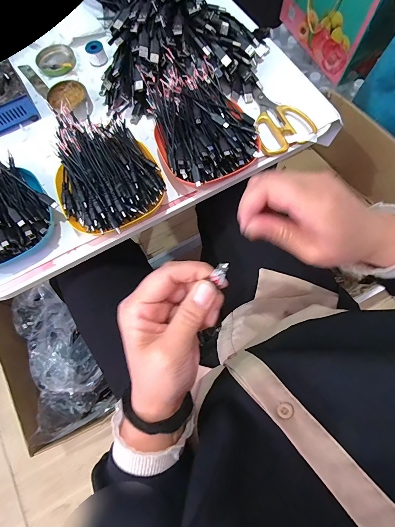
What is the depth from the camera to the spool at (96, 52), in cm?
48.4
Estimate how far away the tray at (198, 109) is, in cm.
40.7
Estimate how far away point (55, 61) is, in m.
0.49
